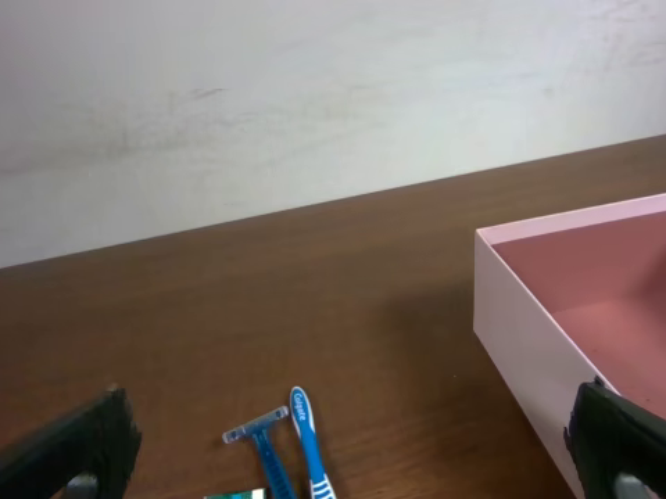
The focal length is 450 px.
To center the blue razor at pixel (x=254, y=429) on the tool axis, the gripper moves 0.066 metres left and 0.164 metres down.
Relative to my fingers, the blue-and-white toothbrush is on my left.
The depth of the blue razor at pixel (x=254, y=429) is 0.296 metres.
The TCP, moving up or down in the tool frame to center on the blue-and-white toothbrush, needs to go 0.158 metres down.
